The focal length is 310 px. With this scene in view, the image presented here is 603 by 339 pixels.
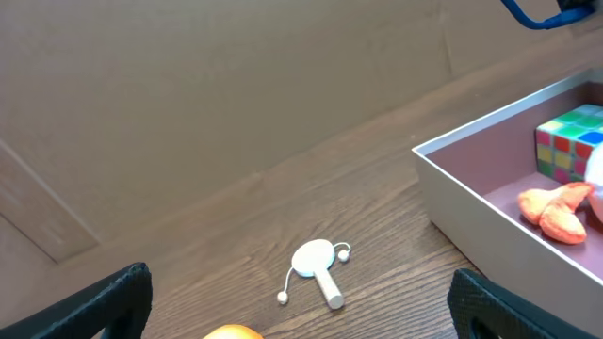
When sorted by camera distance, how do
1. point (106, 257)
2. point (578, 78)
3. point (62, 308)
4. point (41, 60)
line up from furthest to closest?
point (106, 257), point (41, 60), point (578, 78), point (62, 308)

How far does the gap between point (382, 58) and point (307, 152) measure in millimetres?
225

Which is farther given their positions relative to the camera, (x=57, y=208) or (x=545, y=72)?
(x=57, y=208)

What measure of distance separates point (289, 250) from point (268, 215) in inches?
3.85

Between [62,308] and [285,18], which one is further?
[285,18]

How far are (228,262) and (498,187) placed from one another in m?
0.336

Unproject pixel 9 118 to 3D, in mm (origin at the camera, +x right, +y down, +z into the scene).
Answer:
(-488, -87, 504)

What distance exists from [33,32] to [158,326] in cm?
47.2

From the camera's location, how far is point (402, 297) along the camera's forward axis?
0.879ft

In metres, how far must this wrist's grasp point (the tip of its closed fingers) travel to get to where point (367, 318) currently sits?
0.202

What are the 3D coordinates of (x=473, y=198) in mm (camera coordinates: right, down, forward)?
(115, 19, 206)

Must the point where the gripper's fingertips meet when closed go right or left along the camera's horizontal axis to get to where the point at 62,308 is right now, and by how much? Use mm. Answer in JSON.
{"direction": "left", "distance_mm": 50}

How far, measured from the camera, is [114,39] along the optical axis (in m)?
0.482

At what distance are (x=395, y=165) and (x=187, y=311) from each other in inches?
13.04

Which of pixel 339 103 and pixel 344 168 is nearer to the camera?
pixel 344 168

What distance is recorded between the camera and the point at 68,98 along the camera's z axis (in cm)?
50.6

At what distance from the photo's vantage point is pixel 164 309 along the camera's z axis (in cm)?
38.0

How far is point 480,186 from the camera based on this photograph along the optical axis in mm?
317

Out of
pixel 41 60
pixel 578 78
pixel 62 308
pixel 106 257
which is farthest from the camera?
pixel 106 257

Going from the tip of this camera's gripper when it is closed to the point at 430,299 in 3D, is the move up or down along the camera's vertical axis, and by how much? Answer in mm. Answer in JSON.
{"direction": "down", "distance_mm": 76}

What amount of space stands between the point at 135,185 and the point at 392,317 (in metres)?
0.529

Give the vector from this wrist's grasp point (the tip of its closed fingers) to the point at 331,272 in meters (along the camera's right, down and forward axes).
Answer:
(0.030, 0.075, 0.229)

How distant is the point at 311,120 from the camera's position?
0.595m

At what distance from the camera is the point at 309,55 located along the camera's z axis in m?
0.545

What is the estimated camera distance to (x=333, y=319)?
0.907ft

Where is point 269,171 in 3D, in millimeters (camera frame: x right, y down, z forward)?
(-65, 3, 593)

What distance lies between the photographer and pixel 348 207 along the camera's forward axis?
0.404m
